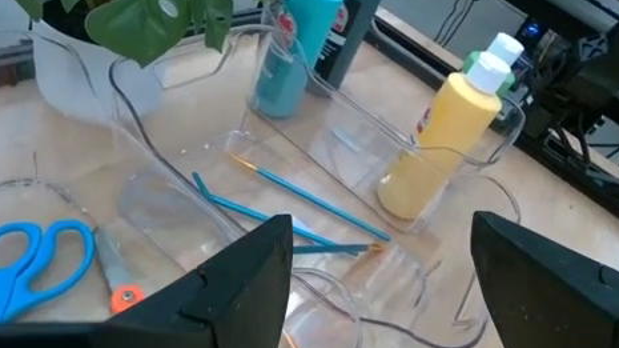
Q: Gripper should close in on the orange-handled scissors seen at x=124, y=287. Down or up in the image?
Options: up | down
A: down
Q: Compared with the orange-handled scissors seen at x=124, y=287, is the blue scissors seen at x=5, y=298 on the right or the left in the picture?
Options: left | right
A: left
